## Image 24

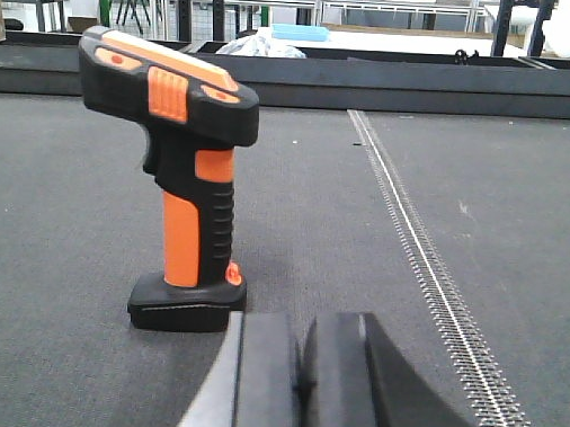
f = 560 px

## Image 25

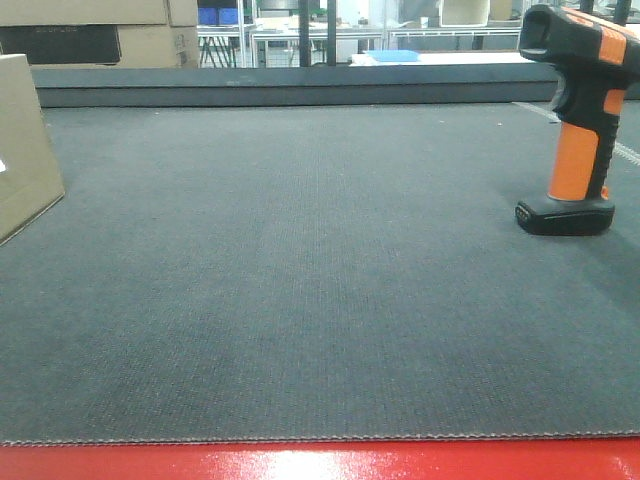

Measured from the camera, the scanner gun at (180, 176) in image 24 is 332 millimeters away.
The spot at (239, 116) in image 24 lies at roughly 311 millimeters from the camera.
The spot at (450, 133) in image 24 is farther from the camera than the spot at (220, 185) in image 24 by 501 millimeters.
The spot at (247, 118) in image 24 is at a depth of 315 millimeters.
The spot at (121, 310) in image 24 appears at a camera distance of 383 millimeters.
